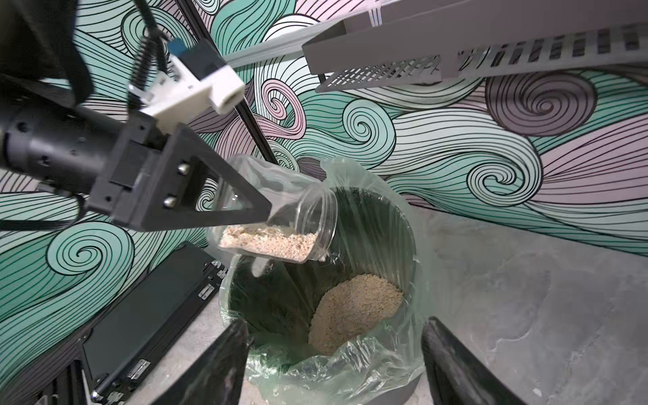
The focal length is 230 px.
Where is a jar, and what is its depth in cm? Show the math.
Pixel: (293, 238)
Endpoints: (264, 256), (288, 169)
Size in the image = sqrt((288 - 264)^2 + (256 - 169)^2) = 90 px
Actual size: about 7.9 cm
Depth = focal length * actual size / size in the image = 230 * 7.9 / 90 = 20.2 cm
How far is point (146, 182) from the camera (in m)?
0.137
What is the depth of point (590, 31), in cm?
16.3
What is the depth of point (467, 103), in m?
0.390
